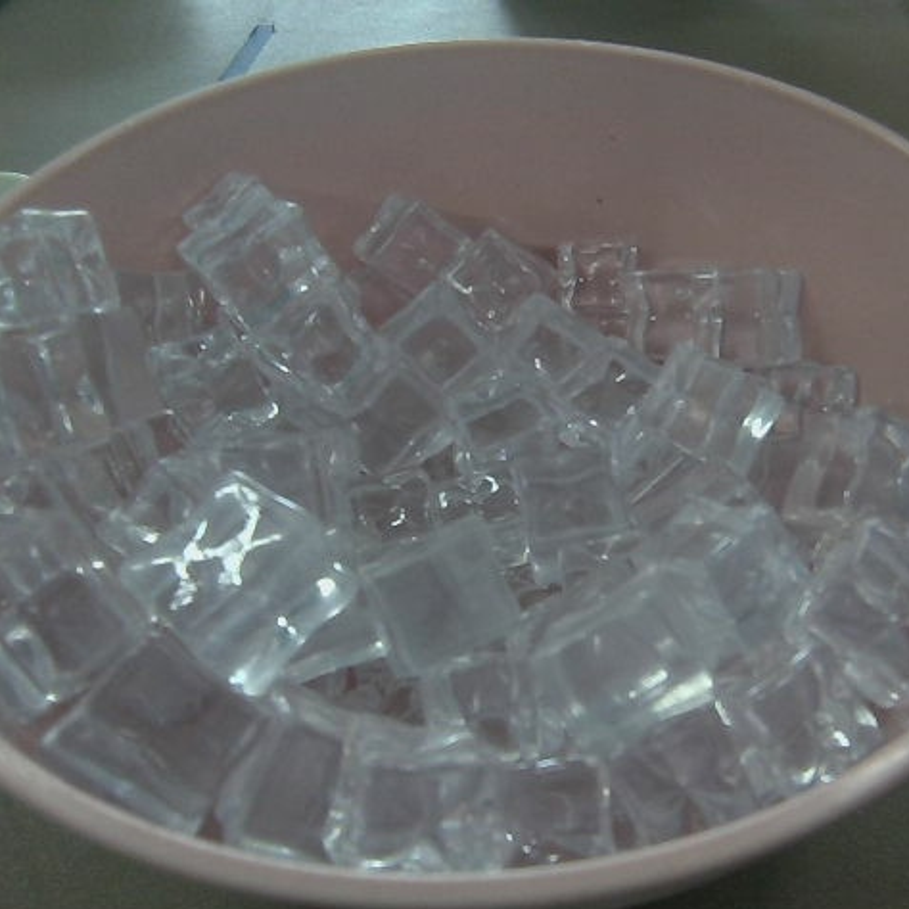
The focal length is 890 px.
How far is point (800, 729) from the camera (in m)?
0.125
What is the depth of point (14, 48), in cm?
43.8
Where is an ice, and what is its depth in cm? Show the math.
Pixel: (160, 729)
Edges: (94, 687), (217, 787)
Size in the image = sqrt((217 - 94)**2 + (787 - 687)**2) = 159 px
Physical size ~ 2.1 cm
Depth = focal length * physical size / size in the image = 890 * 2.1 / 159 = 11.8 cm
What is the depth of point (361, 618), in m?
0.142
